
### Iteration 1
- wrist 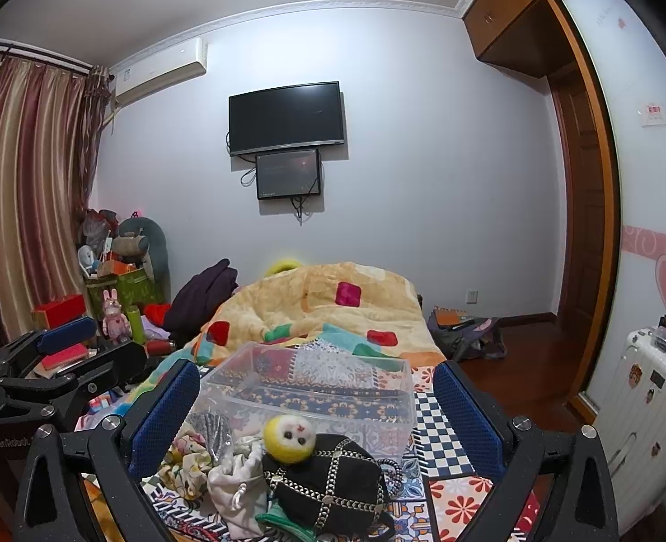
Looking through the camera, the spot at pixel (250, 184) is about 171.7 cm away.
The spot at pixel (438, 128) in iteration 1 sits 159.3 cm from the camera.

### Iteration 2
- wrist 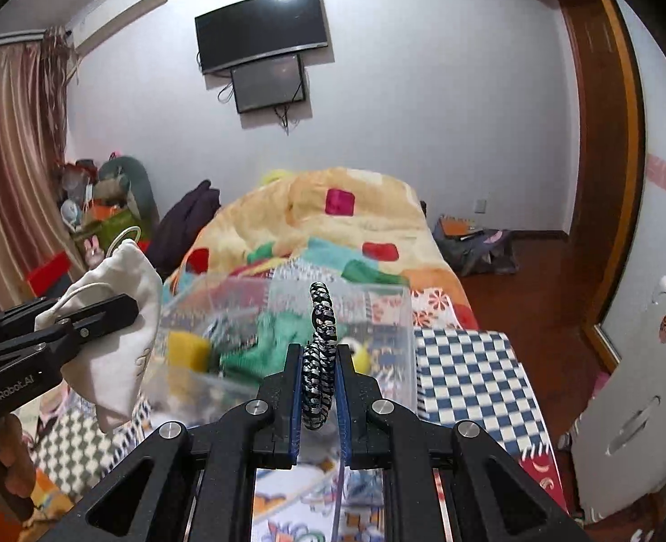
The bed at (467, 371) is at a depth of 26.8 cm.
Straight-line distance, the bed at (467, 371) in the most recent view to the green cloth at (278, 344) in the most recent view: 20.9 cm.
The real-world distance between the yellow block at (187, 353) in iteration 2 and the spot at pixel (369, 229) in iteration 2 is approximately 60.9 cm.
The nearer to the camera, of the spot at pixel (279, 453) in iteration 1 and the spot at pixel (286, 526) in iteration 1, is the spot at pixel (286, 526) in iteration 1.
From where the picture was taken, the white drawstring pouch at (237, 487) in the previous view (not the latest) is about 17.0 cm away.
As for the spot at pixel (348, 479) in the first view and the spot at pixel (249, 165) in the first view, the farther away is the spot at pixel (249, 165) in the first view.
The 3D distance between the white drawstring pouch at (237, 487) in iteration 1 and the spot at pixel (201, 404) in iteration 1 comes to 13.5 cm.
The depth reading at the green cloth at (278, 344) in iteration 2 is 20.5 cm.
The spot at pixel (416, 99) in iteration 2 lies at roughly 133.9 cm from the camera.
